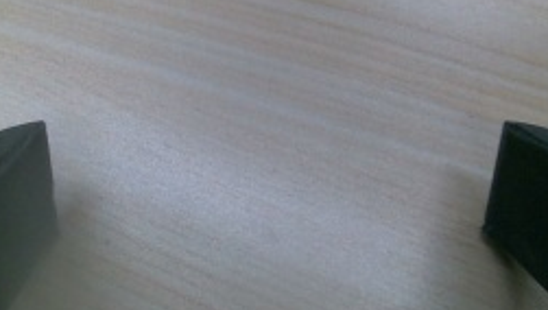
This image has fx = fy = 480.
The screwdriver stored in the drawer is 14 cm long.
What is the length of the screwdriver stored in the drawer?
14 cm
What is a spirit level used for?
A spirit level is used to check whether a surface is perfectly horizontal or vertical.
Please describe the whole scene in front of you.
I'm looking down at a pale, wood-grained surface with nothing lying on it. The dark fingers of my gripper show at the left and right edges. A soft sheen of light falls across the middle, and the picture is slightly blurry.
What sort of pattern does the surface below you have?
Streaky, wood-like grain lines
What's the range from the camera to the spot at (396, 199) in inches?
It's about 4.3 in away.
Straight-line distance, the table @ (291, 25) to the spot at (84, 5) in inches?
It's about 2.2 in.
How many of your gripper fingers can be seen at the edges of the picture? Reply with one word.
Two
What is the distance between the camera and the table @ (291, 25) in inches?
Depth: 4.9 in.
Find the distance between the spot at (472, 247) and the camera. Report lengths in inches.
Maybe 4.2 in.
